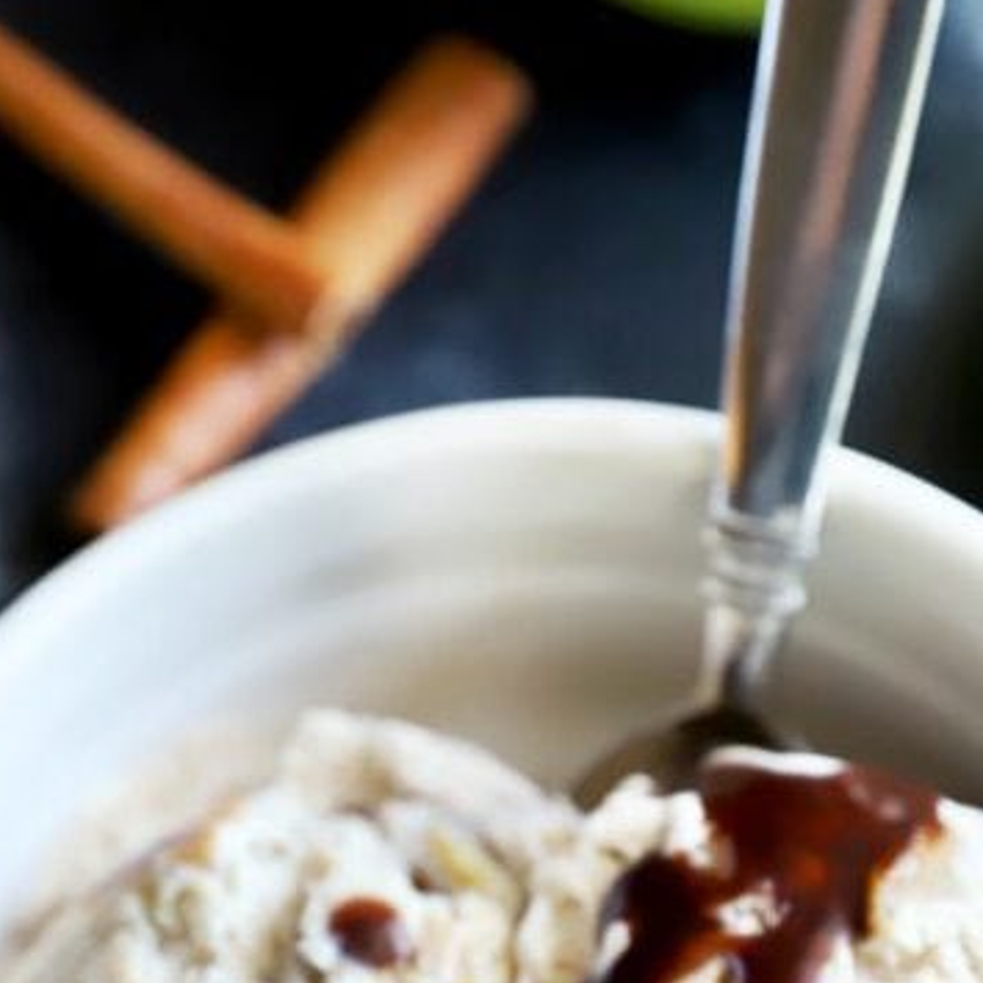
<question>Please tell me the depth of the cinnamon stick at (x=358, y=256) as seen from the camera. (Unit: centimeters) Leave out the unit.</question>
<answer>53.1</answer>
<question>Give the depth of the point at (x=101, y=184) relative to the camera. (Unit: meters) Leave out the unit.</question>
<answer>0.534</answer>
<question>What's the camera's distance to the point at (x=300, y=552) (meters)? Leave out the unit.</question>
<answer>0.487</answer>
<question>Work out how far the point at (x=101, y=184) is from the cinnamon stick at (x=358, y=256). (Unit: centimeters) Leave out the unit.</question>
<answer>2.6</answer>
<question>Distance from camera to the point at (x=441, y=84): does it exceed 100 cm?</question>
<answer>no</answer>
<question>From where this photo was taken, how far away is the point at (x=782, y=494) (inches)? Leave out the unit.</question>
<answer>18.4</answer>
